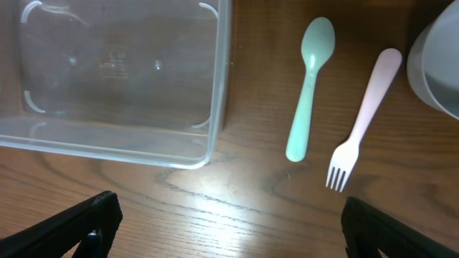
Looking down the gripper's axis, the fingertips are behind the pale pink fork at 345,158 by 15 cm.
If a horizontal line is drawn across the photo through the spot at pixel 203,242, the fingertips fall above it.
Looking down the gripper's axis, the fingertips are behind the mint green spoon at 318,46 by 19 cm.
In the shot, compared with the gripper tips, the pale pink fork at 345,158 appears higher.
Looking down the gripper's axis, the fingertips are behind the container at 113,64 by 23 cm.
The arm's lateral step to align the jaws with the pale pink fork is 13 cm to the right.
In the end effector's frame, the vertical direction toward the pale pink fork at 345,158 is down.
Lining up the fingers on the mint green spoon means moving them 9 cm to the right and 5 cm up.
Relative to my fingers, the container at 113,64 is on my left.
